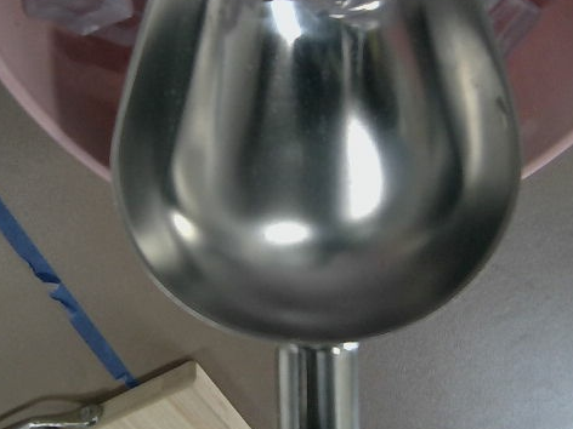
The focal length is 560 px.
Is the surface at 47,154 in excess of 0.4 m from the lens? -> No
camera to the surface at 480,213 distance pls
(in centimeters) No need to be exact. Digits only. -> 13
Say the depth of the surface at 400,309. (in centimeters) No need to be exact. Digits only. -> 12
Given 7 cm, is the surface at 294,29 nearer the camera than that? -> No
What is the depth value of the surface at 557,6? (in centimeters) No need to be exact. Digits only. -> 19
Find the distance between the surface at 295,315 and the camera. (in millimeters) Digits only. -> 117
